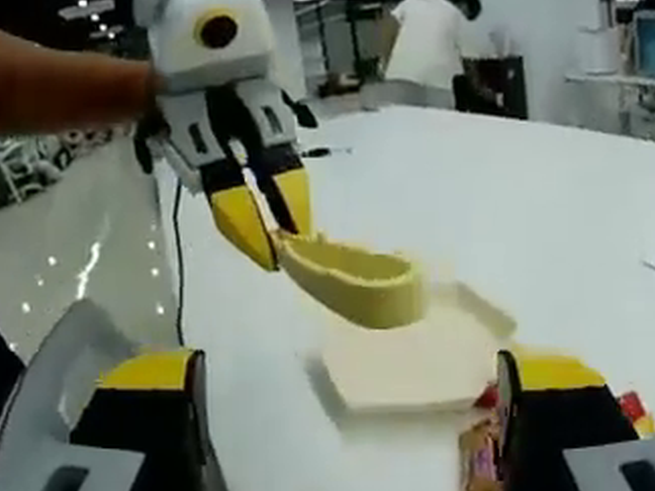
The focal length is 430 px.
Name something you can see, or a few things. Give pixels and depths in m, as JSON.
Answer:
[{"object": "shallow container", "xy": [411, 360], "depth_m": 0.451}]

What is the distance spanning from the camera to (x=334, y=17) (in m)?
5.39

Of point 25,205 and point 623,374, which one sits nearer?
point 623,374

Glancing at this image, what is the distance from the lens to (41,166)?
16.504 ft

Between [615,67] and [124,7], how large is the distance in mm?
6159

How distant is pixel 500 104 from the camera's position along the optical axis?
2.67 meters

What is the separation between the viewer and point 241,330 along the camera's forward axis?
0.56 metres

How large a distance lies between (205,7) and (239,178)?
0.10 m

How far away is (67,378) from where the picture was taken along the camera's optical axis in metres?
0.32

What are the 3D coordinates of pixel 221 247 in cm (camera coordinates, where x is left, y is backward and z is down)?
(20.5, -81.2, 0.8)

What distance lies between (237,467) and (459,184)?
0.74m

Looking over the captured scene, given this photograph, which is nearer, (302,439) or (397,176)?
(302,439)

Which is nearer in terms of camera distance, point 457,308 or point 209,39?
point 209,39

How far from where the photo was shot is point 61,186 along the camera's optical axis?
16.790 feet

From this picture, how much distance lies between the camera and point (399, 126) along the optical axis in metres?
1.56

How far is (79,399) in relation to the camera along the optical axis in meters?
0.32

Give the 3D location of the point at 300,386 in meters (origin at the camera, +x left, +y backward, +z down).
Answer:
(0.031, -0.450, 0.156)

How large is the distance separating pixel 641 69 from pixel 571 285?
7.562 ft
